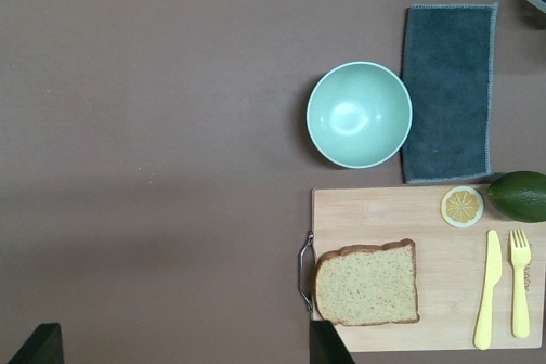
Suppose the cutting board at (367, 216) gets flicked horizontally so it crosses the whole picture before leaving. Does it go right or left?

left

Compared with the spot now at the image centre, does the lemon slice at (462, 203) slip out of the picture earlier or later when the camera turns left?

earlier

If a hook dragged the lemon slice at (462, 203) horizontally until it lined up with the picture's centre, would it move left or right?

left

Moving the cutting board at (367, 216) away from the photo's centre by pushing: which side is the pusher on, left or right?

left

